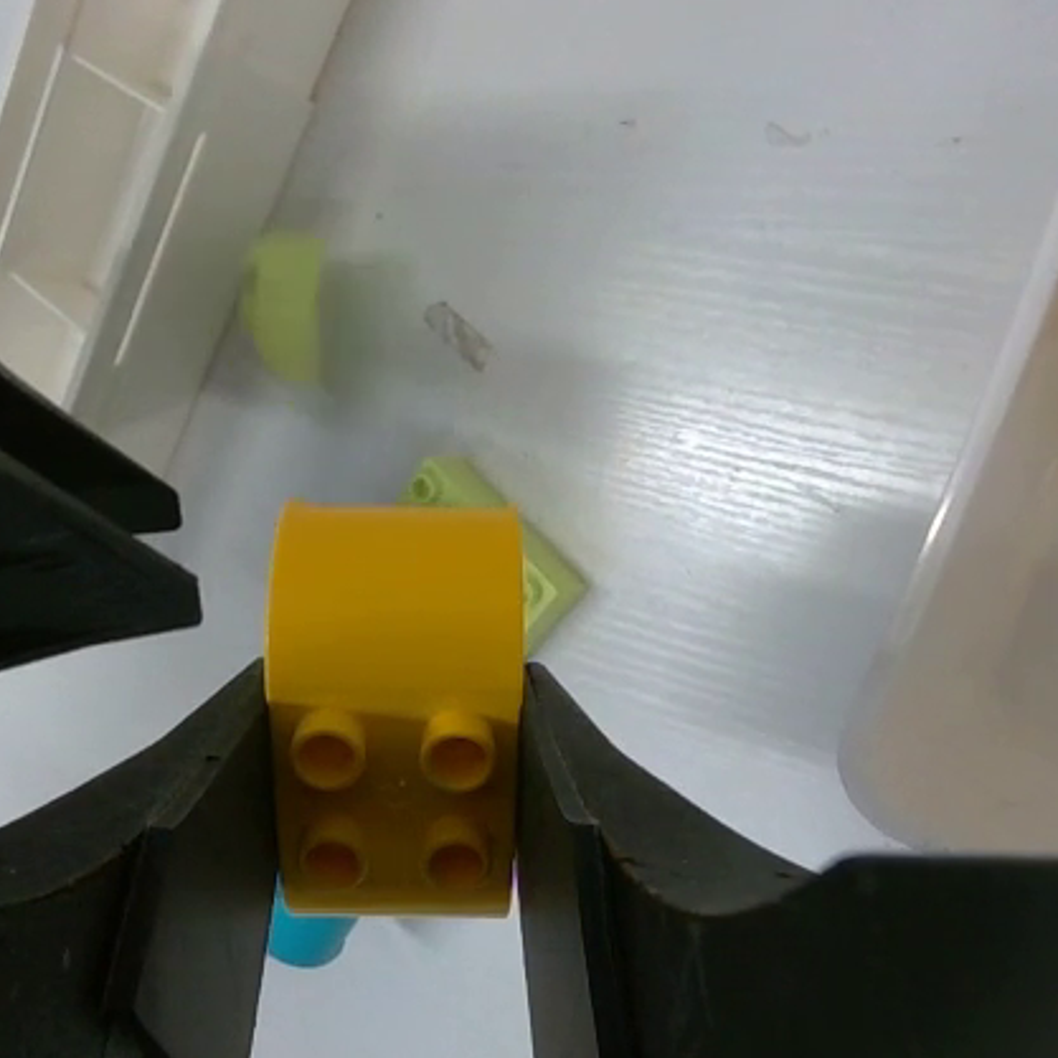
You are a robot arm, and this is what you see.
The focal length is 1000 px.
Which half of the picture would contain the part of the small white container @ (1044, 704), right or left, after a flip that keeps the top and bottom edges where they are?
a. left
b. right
a
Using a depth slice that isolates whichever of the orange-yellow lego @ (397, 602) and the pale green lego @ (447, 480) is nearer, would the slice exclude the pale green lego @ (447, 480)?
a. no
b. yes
b
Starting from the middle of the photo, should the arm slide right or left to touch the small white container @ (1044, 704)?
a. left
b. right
b
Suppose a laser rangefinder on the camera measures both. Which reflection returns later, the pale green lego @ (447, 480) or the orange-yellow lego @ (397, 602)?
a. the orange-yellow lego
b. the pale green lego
b
